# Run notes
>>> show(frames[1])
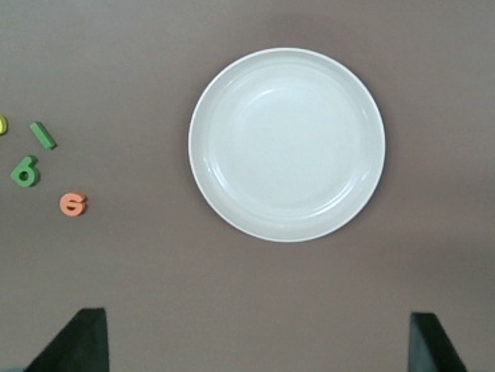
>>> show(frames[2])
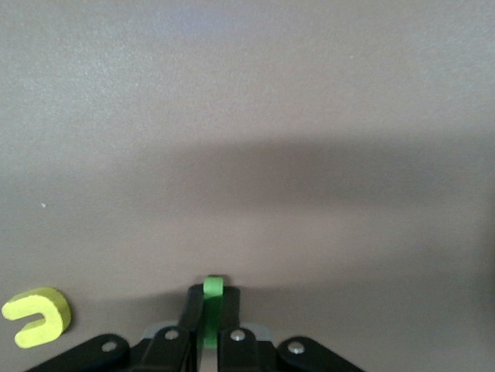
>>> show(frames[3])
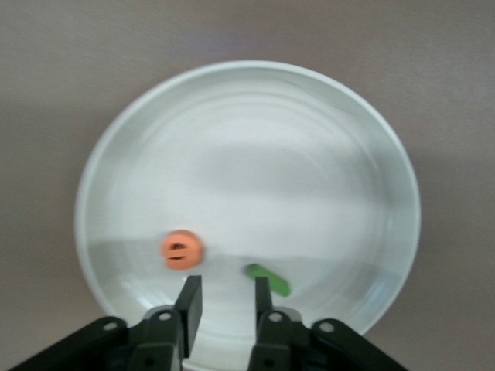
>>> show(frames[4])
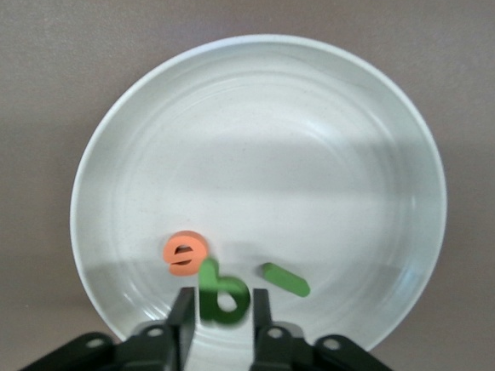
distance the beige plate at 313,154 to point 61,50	14 centimeters.
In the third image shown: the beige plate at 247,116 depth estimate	17 centimeters.
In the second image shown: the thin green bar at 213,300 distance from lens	15 centimeters.
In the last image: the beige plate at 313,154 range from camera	19 centimeters.
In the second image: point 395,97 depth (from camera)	14 centimeters.
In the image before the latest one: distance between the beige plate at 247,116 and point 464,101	13 centimeters.
